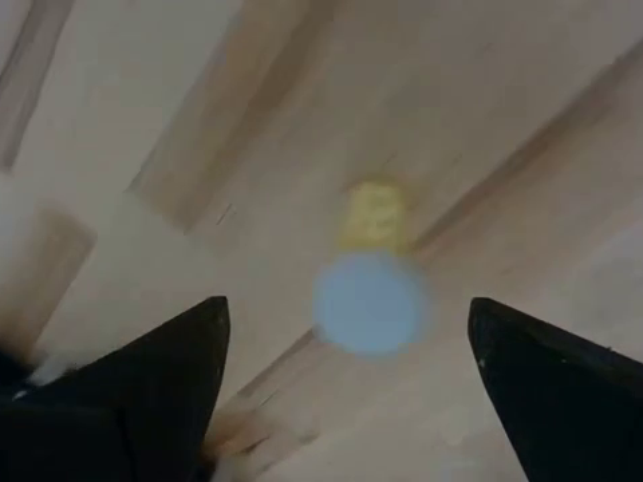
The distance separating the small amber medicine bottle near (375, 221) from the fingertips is 56 millimetres.
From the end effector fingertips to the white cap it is 11 millimetres.
